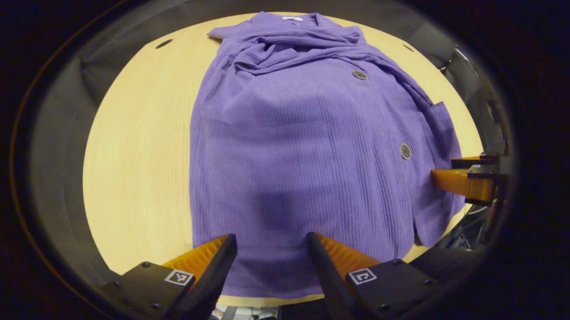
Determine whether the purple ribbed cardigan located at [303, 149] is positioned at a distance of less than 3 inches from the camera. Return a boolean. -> False
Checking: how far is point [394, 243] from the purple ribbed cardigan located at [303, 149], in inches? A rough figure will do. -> About 6 inches, straight-line.
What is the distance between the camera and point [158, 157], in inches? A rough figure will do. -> About 6 inches from the camera.
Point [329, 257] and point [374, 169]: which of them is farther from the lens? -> Farther: point [374, 169]
